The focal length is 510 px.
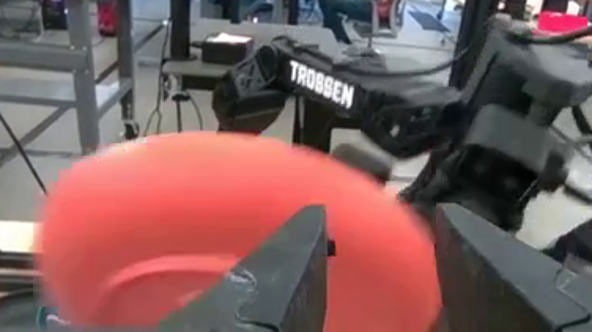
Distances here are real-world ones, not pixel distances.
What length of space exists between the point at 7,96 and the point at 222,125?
2342 mm

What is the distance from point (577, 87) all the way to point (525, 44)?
53 mm

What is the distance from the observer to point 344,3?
170.01 inches

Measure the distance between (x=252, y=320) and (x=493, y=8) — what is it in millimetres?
655

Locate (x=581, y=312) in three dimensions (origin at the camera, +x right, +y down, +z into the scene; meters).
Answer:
(0.035, 0.018, 0.060)

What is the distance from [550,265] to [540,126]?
0.941 ft

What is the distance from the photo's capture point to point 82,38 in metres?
2.372

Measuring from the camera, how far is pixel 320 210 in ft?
0.337

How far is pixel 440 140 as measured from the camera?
0.392 m

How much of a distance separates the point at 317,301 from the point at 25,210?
2.638 meters

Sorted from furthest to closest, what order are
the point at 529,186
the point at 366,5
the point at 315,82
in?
the point at 366,5 > the point at 315,82 > the point at 529,186

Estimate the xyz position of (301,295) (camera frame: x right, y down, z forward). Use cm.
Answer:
(0.1, 1.8, 7.4)

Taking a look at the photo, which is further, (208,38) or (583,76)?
(208,38)

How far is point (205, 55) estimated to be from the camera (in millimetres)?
1293

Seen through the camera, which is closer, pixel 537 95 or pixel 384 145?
pixel 537 95

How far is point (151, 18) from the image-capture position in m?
4.310

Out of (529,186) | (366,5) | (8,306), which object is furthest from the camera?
(366,5)

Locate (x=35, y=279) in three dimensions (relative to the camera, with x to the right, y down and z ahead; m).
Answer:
(-0.401, 0.174, 0.831)

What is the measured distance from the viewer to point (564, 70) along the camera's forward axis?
12.96 inches

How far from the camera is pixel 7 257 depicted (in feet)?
2.871

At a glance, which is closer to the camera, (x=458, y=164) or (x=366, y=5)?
(x=458, y=164)

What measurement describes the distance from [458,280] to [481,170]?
246mm

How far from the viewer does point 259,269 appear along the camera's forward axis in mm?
76
